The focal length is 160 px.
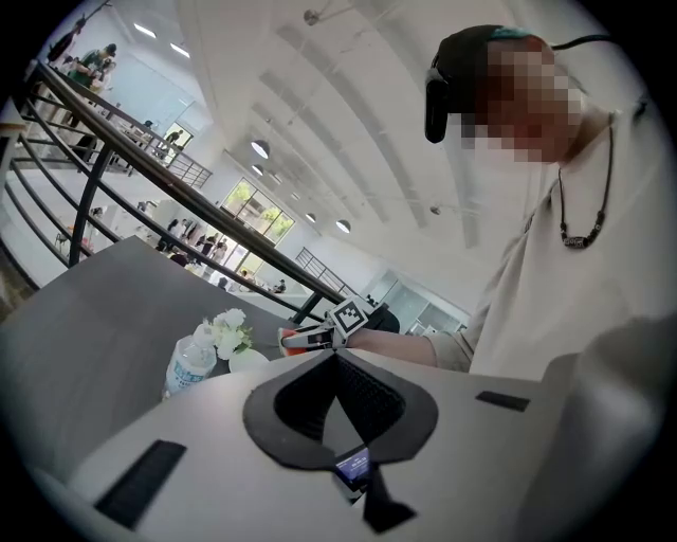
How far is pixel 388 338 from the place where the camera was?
13.98 inches

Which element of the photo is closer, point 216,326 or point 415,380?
point 415,380

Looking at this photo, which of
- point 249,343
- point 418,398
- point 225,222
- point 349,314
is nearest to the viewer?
point 418,398

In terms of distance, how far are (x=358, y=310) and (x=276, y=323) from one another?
53.4 cm

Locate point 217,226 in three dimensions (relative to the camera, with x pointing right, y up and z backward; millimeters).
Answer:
(-517, 191, -579)

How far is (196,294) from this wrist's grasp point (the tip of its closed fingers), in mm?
619

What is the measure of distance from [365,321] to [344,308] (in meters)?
0.057

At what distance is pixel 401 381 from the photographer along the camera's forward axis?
6.2cm

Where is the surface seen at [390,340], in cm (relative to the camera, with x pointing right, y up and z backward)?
(12.6, -16.6, -35.2)

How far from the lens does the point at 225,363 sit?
0.345m

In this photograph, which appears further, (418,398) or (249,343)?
(249,343)

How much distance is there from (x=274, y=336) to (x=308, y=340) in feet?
1.253

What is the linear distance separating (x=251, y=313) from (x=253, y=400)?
27.30 inches

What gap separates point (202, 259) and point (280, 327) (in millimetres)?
487

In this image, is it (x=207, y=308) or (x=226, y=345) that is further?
(x=207, y=308)

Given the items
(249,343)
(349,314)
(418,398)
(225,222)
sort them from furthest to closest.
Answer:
(225,222), (249,343), (349,314), (418,398)

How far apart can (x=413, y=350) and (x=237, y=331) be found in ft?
1.524

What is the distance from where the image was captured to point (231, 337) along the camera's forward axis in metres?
0.369

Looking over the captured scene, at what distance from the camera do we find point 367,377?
7.2 cm

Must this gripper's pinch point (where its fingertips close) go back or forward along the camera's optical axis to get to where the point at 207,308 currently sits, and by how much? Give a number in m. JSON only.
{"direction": "forward", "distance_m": 0.345}

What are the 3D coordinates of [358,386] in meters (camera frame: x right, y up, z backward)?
(0.011, -0.066, -0.078)

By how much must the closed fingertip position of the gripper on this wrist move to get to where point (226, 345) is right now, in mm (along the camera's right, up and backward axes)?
(-302, -146, -241)

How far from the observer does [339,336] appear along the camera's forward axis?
0.337m

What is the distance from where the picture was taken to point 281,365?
7.9 centimetres

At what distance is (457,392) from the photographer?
4.7cm

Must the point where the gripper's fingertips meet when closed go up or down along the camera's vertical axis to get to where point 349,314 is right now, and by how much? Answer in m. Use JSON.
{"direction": "down", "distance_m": 0.045}

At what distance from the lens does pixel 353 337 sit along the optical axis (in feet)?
1.128
